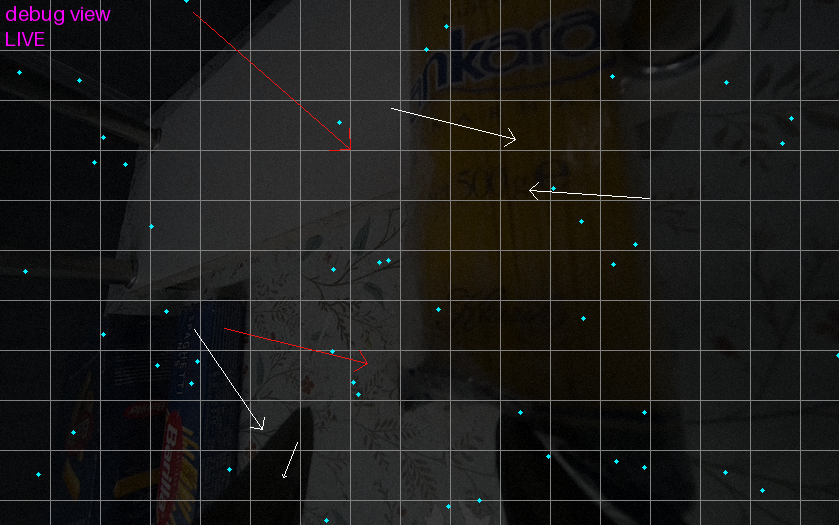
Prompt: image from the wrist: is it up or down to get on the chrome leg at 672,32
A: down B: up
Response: B

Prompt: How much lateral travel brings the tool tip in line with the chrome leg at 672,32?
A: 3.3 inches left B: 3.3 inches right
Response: B

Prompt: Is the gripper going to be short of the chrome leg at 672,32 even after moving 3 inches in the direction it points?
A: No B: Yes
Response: A

